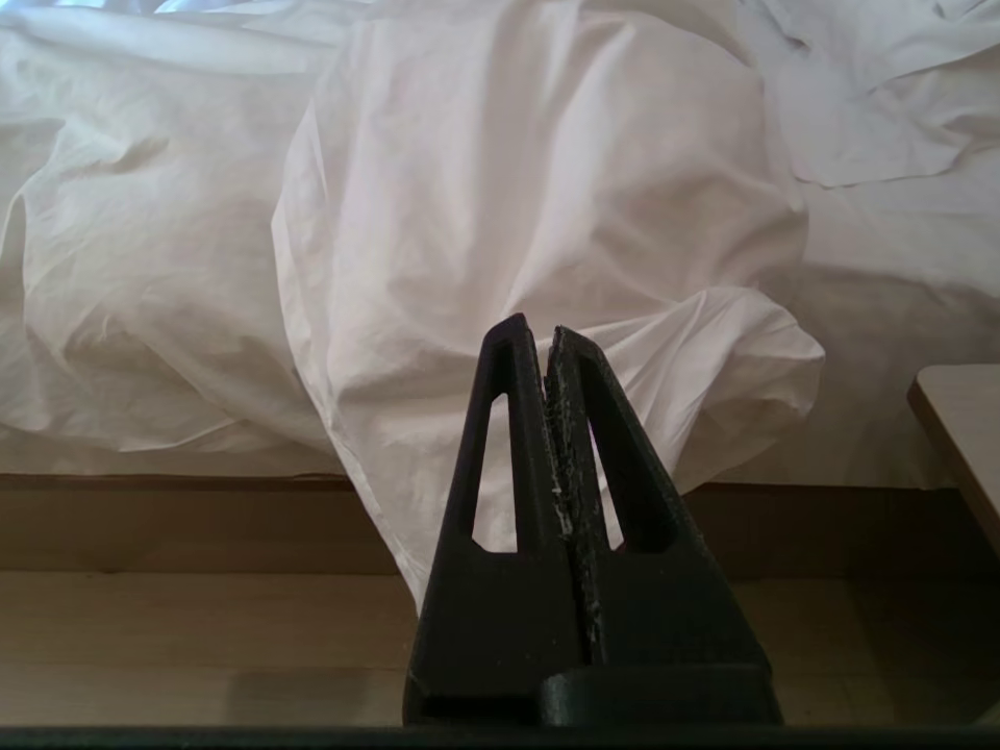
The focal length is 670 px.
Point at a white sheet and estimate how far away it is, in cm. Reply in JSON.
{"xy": [532, 170], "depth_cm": 36.8}
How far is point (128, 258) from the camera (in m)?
0.46
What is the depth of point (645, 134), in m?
0.36
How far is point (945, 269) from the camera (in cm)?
48.3
